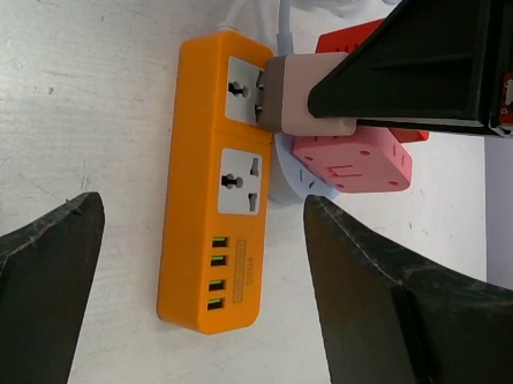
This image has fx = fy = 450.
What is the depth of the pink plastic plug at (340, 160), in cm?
26.0
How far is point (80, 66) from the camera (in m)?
0.213
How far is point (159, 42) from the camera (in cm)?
24.6
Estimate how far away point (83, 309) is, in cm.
13.1
